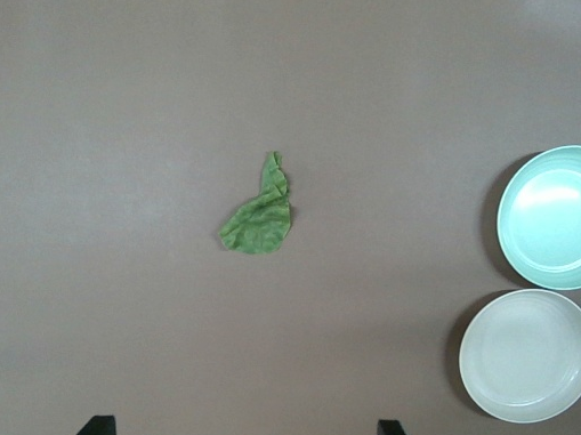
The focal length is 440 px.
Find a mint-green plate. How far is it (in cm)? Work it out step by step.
Pixel: (566, 215)
Edge pixels: (567, 146), (567, 289)
Span in the image = 289 - 146 = 143 px
Real span ≈ 19.8 cm
Distance from the camera = focal length * real span / span in the image = 440 * 19.8 / 143 = 60.9 cm
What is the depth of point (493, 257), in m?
0.637
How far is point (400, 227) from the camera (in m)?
0.631
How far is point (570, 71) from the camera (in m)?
0.608
